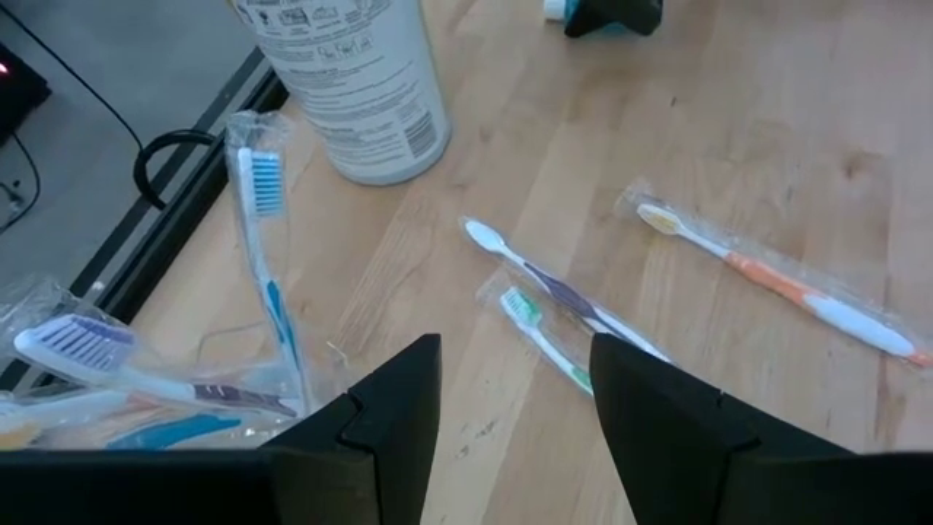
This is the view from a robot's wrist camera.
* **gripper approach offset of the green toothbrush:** 0.19 m
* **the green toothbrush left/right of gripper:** right
